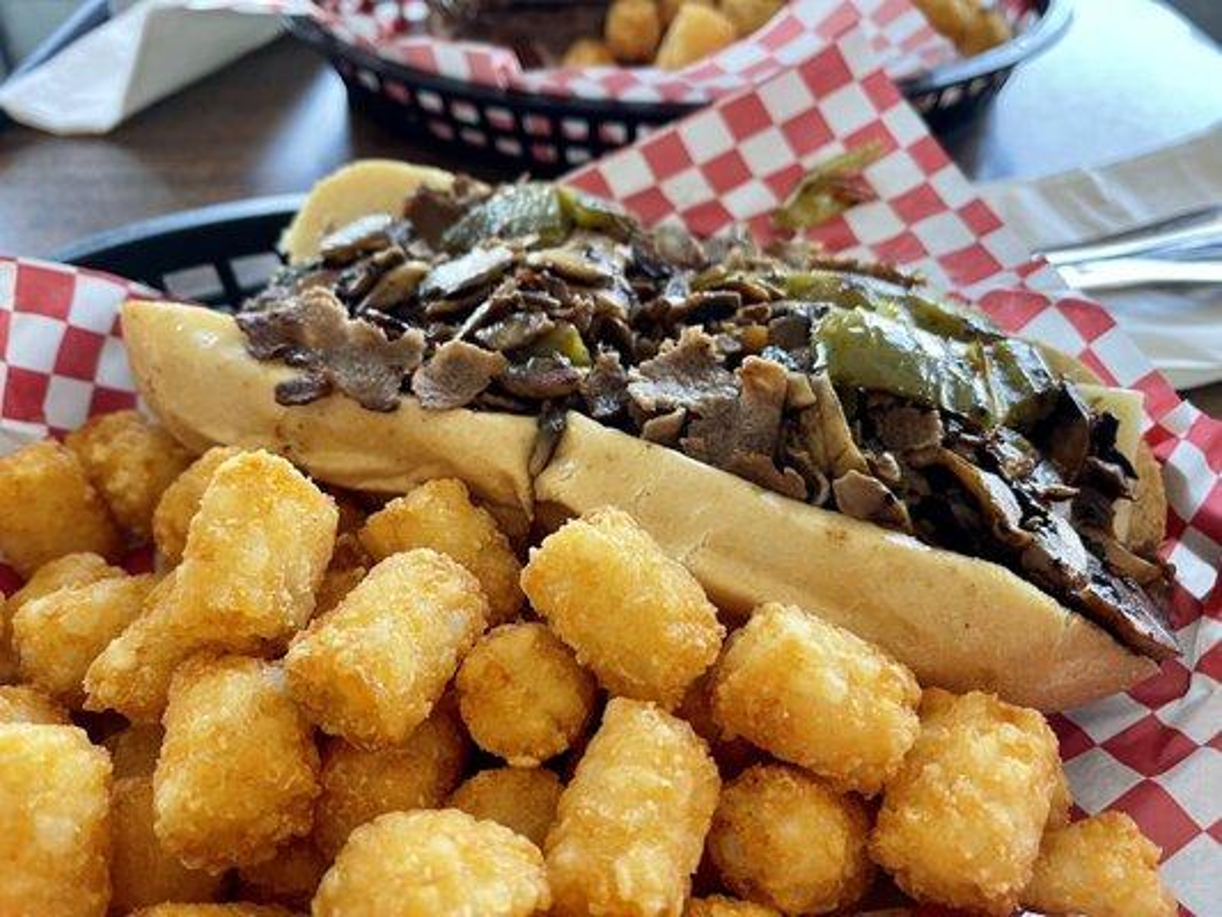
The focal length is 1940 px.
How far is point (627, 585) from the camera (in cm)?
33.2
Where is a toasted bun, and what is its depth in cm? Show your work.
Position in the image: (638, 482)
Edge pixels: (124, 317), (1152, 665)
Size in pixels = √((1152 - 124)² + (665 - 317)²) = 1085 px
True size ≈ 20.0 cm
Distance = focal length × true size / size in pixels = 1940 × 20.0 / 1085 = 35.8 cm
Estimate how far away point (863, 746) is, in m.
0.324
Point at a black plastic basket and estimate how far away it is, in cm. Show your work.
Position in the image: (196, 251)
Edge pixels: (56, 260), (278, 241)
Size in pixels = √((278 - 56)² + (260 - 241)²) = 223 px
True size ≈ 5.5 cm
Distance = focal length × true size / size in pixels = 1940 × 5.5 / 223 = 47.8 cm
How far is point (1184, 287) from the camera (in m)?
0.465
